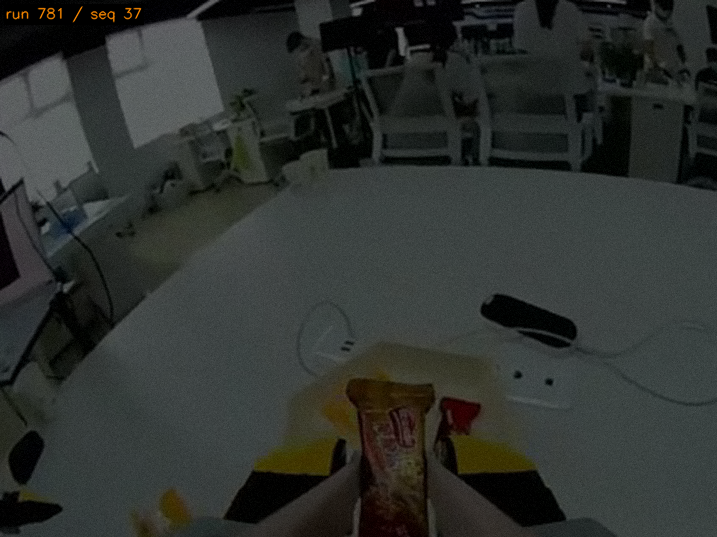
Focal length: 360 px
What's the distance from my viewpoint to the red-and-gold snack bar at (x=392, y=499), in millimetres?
102 millimeters from the camera.
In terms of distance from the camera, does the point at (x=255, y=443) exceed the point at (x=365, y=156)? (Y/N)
N
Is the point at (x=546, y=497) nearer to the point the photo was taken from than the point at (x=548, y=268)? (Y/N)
Y
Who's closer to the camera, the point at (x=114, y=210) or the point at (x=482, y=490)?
the point at (x=482, y=490)
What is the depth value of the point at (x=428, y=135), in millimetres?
Depth: 1753 millimeters.
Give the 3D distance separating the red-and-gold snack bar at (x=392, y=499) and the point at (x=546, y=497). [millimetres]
Just about 56 millimeters.
